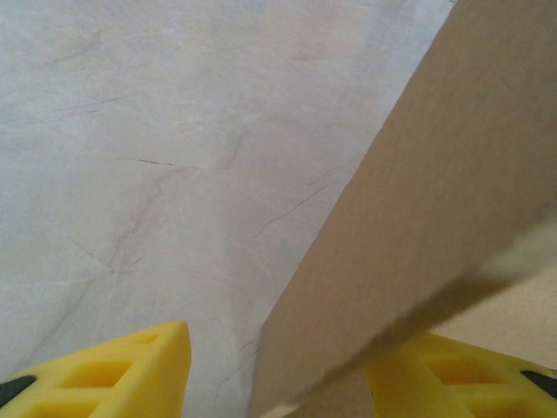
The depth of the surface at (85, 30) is 25.2 cm.
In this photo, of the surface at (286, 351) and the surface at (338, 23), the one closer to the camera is the surface at (286, 351).
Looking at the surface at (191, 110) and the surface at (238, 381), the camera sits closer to the surface at (238, 381).
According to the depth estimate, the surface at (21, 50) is 22.1 cm from the camera.
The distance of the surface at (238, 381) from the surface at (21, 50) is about 24.5 cm.
